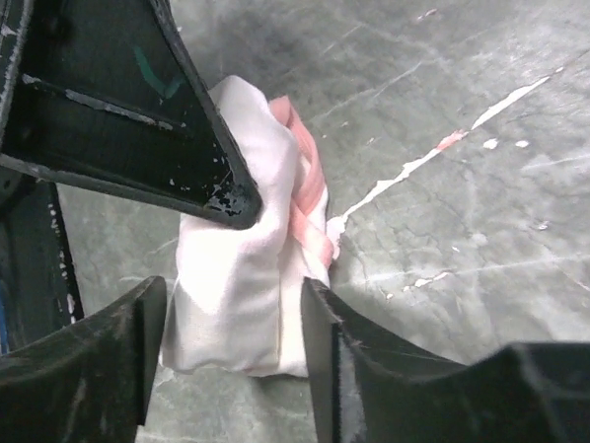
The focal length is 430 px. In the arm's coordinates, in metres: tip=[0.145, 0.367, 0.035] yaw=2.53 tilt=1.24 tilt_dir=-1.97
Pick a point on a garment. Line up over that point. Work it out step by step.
Garment: at (233, 328)
Going straight down, the gripper lands at: (235, 288)
Offset right in the picture: about 0.004 m
Offset up in the picture: about -0.014 m
Picture right, in the arm's axes = (cos(yaw), sin(yaw)) = (cos(2.53), sin(2.53)) = (-0.819, 0.574)
Picture up, in the arm's axes = (-sin(yaw), cos(yaw)) = (-0.574, -0.819)
Move = offset right * picture right + offset up * picture up = 0.004 * (-0.819, 0.574) + (-0.014) * (-0.574, -0.819) = (0.005, 0.014) m
Target = tip + move = (0.145, 0.367) + (0.005, 0.014) = (0.150, 0.381) m
Length of the move = sqrt(0.005^2 + 0.014^2) = 0.015 m
Lined up before the move (within 0.02 m)? 0.015 < 0.02, so yes
